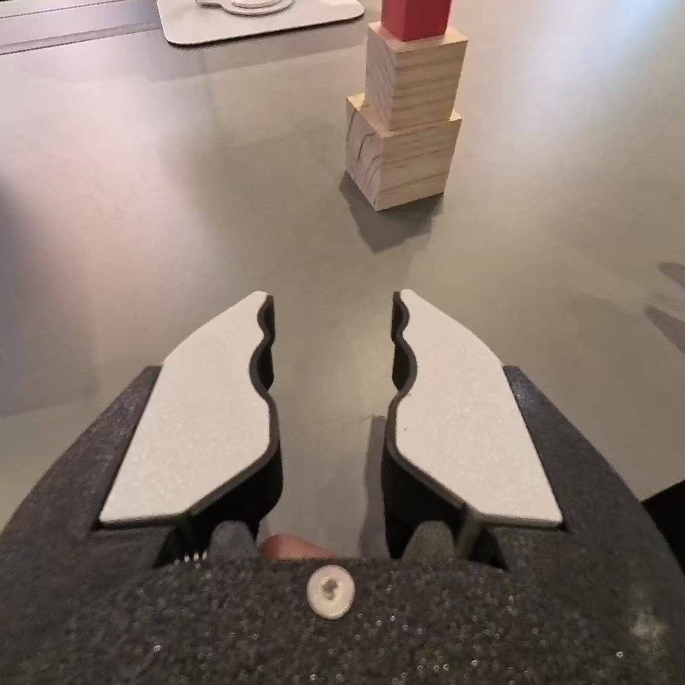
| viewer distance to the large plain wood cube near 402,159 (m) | 0.222 |
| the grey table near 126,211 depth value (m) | 0.250 |
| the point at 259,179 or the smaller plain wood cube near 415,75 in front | smaller plain wood cube near 415,75 |
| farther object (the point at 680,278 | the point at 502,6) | point at 502,6 |
